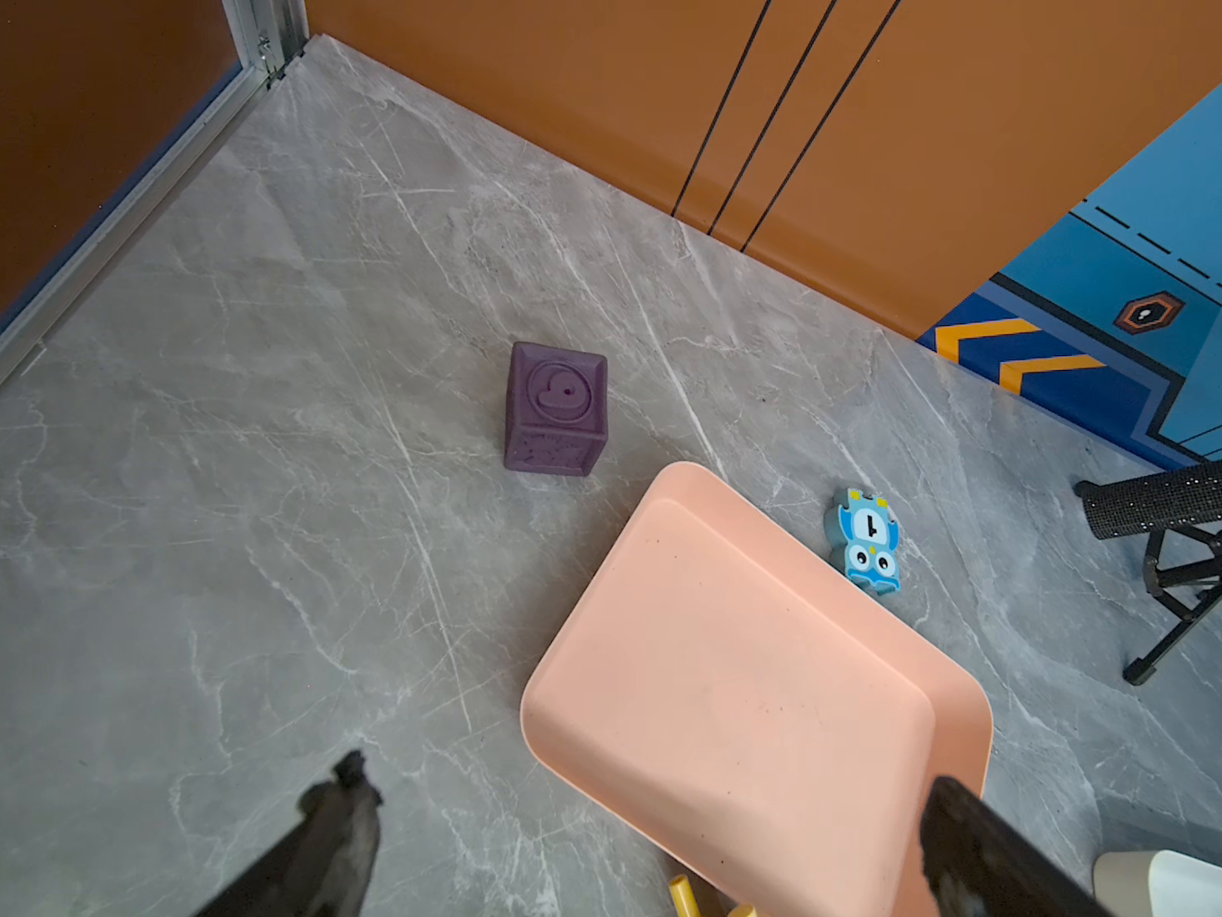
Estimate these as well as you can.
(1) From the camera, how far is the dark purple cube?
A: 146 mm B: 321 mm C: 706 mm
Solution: B
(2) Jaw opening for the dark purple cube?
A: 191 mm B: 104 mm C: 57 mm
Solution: C
